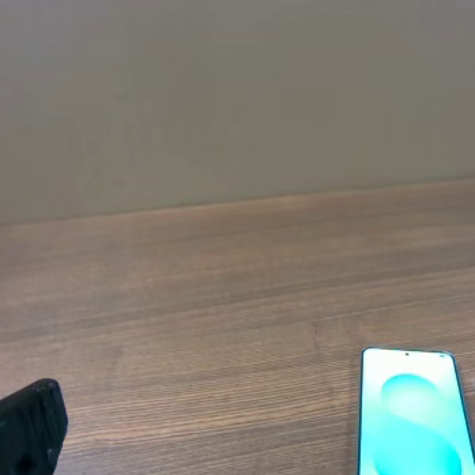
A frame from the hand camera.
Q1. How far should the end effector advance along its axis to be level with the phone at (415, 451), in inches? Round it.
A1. Roughly 5 inches

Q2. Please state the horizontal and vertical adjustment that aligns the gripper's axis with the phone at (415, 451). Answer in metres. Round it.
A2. Right 0.08 metres, down 0.16 metres

